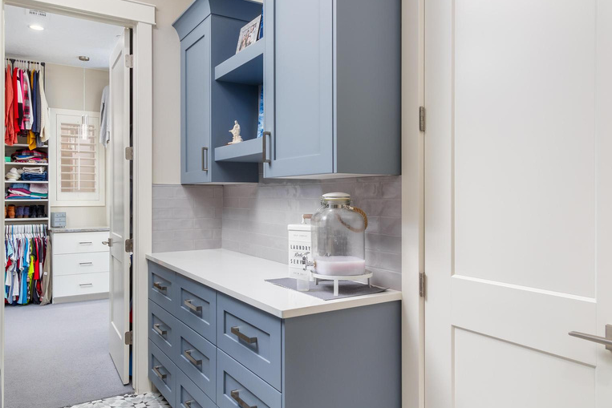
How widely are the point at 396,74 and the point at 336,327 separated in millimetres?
970

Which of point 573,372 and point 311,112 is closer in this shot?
point 573,372

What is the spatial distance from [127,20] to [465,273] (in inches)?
93.8

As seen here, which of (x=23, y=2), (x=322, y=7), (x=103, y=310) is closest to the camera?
(x=322, y=7)

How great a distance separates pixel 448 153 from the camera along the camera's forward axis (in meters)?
1.57

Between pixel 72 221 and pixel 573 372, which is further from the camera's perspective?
pixel 72 221

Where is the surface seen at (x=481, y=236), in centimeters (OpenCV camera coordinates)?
(56, 11, 148)

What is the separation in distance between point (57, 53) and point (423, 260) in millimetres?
4896

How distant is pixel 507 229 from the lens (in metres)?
1.41

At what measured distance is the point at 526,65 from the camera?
136cm

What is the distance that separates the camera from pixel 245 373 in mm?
1632

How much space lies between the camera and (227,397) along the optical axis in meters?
1.77

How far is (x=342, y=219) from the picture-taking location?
1787mm

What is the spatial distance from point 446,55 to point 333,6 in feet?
1.40

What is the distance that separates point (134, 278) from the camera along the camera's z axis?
2.71 meters

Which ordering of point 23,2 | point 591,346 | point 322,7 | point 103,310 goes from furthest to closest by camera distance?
point 103,310
point 23,2
point 322,7
point 591,346

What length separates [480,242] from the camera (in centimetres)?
149

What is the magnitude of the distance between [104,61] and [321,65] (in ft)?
14.7

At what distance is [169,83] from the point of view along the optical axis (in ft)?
9.23

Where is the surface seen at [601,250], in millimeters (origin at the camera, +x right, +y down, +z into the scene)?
(753, 120, 1195)

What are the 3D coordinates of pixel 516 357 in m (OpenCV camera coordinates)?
(0.63, 0.46, 1.38)

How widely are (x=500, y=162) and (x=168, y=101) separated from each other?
6.91ft
